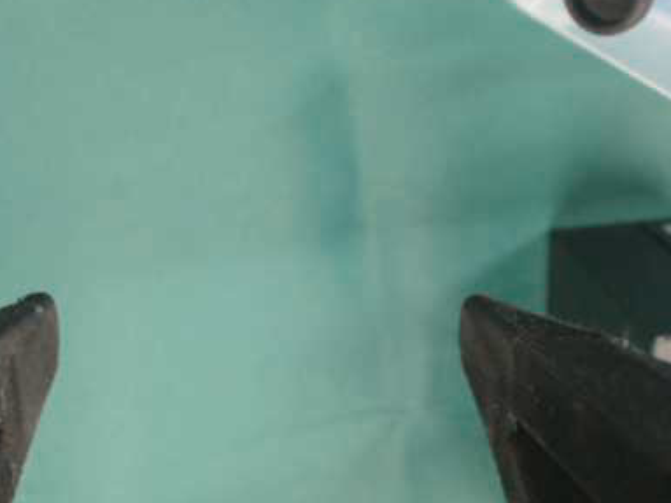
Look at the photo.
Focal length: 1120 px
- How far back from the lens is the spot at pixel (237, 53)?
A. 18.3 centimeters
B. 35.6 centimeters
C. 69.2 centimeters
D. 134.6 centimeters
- B.
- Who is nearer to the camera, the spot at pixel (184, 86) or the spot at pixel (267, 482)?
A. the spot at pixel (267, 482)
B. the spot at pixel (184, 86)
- B.
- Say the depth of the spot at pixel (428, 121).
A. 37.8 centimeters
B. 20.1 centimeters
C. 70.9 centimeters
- A.
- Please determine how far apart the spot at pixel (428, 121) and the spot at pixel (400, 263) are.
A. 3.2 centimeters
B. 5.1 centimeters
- B.
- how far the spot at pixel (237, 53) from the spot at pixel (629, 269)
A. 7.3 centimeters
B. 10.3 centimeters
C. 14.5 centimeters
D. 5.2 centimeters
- C.
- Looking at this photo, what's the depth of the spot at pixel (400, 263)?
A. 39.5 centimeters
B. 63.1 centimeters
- A.
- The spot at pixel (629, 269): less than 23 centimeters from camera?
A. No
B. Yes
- A.
